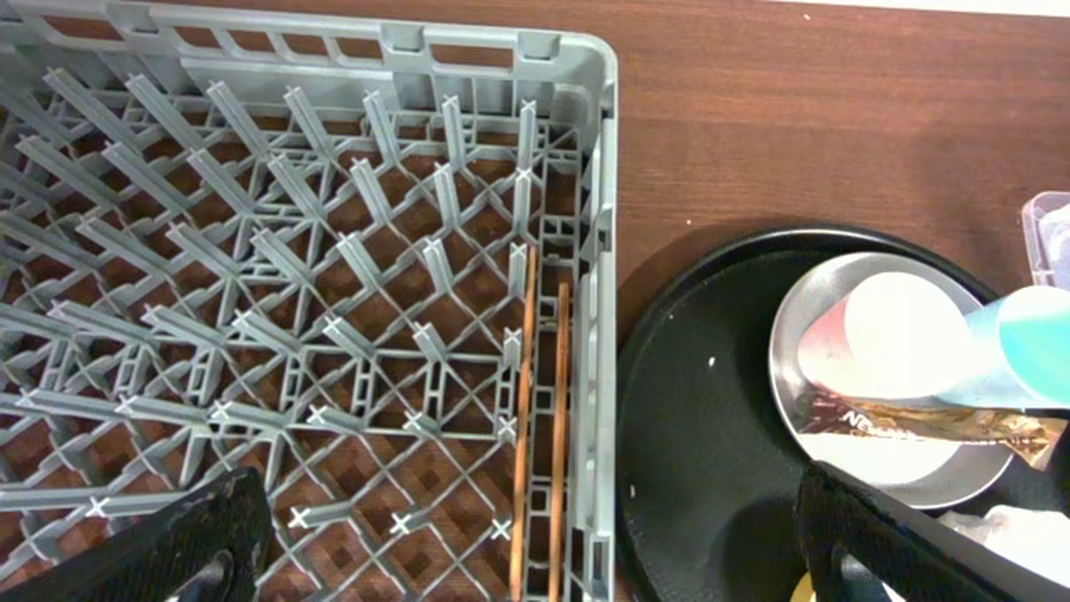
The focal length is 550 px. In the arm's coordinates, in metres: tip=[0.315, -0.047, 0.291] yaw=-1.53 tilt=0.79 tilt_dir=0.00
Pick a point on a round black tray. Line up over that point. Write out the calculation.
Round black tray: pixel (703, 437)
Going straight down, the gripper lands at: (515, 492)
Gap right in the image ≈ 0.135 m
Gap up in the image ≈ 0.039 m
Image right, in the arm's axes = (cos(yaw), sin(yaw)) = (cos(-1.53), sin(-1.53)) = (0.041, -0.999)
Image up, in the arm's axes = (-sin(yaw), cos(yaw)) = (0.999, 0.041)
Move = gap right × image right + gap up × image up = 0.135 × (0.041, -0.999) + 0.039 × (0.999, 0.041) = (0.044, -0.133) m
Goal = tip + move = (0.315, -0.047) + (0.044, -0.133) = (0.359, -0.180) m
Distance to move = √(0.044² + (-0.133)²) = 0.140 m
Lined up already (within 0.02 m)? 0.140 ≥ 0.02, so no
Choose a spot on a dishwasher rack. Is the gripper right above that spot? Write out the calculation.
Dishwasher rack: pixel (604, 199)
Going straight down, the gripper lands at: (515, 492)
Gap right in the image ≈ 0.052 m
Gap up in the image ≈ 0.175 m
Image right, in the arm's axes = (cos(yaw), sin(yaw)) = (cos(-1.53), sin(-1.53)) = (0.041, -0.999)
Image up, in the arm's axes = (-sin(yaw), cos(yaw)) = (0.999, 0.041)
Move = gap right × image right + gap up × image up = 0.052 × (0.041, -0.999) + 0.175 × (0.999, 0.041) = (0.177, -0.045) m
Goal = tip + move = (0.315, -0.047) + (0.177, -0.045) = (0.492, -0.092) m
Distance to move = √(0.177² + (-0.045)²) = 0.183 m
Lined up (within 0.02 m)? 0.183 ≥ 0.02, so no
